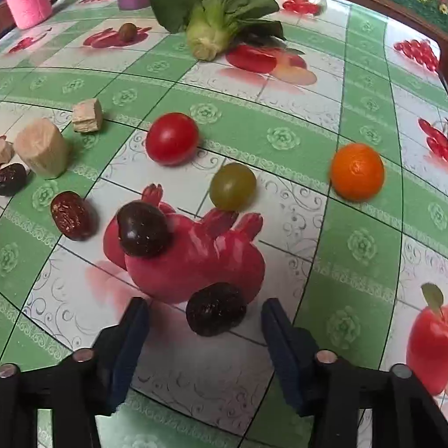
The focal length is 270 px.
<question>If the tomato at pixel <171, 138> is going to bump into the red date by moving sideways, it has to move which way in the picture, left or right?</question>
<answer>Left</answer>
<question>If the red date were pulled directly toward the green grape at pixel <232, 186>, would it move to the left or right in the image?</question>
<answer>Right</answer>
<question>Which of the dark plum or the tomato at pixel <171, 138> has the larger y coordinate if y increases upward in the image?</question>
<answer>The tomato</answer>
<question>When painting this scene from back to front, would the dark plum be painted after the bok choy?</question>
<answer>Yes</answer>
